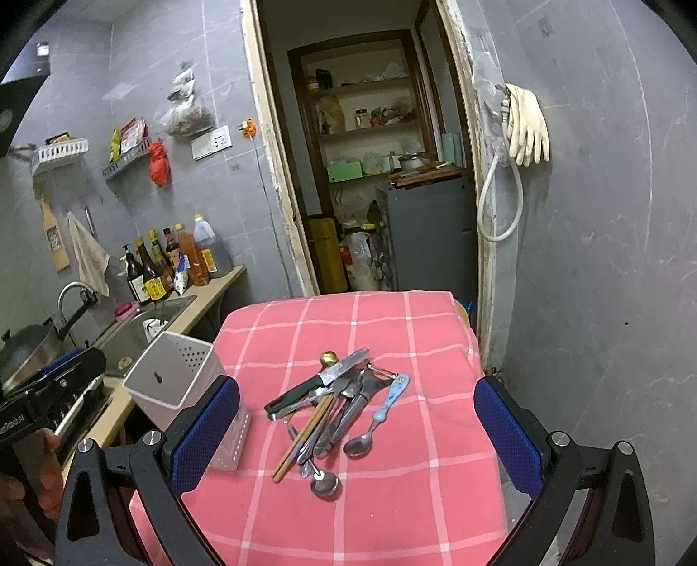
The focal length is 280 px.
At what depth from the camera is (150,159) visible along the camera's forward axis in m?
0.861

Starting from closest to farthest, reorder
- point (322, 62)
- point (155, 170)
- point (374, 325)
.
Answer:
point (374, 325), point (155, 170), point (322, 62)

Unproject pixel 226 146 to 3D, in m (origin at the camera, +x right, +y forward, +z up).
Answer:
(-0.429, 0.839, 0.487)

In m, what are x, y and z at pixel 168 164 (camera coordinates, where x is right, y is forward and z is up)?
(-0.709, 0.863, 0.481)

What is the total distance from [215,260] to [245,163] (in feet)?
1.193

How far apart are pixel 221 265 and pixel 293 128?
1459mm

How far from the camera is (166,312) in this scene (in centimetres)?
84.1

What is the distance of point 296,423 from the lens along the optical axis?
1.142 feet

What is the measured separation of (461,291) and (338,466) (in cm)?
131.0

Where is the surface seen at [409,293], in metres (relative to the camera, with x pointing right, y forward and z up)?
(0.132, 0.593, -0.023)

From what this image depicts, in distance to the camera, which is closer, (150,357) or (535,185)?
(150,357)

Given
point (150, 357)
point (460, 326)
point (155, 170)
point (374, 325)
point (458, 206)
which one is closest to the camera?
point (150, 357)

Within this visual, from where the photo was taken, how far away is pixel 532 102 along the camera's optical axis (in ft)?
1.675

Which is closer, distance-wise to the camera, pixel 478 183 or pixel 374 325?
pixel 374 325

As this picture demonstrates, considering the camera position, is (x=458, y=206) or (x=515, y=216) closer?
(x=515, y=216)

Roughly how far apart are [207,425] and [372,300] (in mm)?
520

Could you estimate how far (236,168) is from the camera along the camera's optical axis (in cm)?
87.8

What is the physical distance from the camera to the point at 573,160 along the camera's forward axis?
0.456 meters

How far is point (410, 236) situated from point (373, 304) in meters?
0.815

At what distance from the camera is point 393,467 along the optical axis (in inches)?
10.35

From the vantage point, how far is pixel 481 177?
0.840 m

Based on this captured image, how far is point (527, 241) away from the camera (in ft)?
2.645

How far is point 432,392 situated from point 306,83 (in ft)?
7.282
